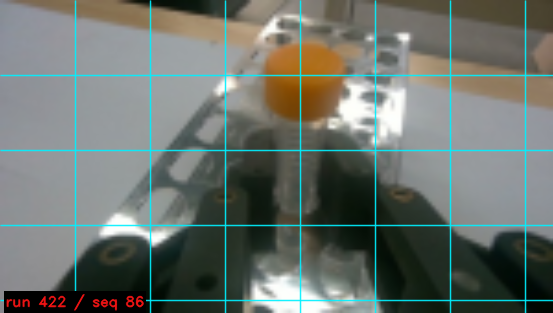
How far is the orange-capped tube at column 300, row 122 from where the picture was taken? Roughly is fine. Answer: 7 cm
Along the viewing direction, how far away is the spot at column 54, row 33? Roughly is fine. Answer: 35 cm
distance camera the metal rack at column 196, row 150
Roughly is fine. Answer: 13 cm
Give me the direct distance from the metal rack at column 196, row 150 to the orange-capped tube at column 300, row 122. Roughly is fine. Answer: 8 cm
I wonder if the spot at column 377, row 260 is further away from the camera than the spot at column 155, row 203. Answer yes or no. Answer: no
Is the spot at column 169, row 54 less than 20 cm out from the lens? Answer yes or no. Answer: no
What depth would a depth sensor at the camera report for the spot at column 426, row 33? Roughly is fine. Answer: 184 cm
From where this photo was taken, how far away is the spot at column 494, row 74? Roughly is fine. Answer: 34 cm
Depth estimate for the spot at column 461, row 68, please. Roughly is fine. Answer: 35 cm
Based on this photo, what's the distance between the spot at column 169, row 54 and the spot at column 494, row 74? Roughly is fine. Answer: 38 cm
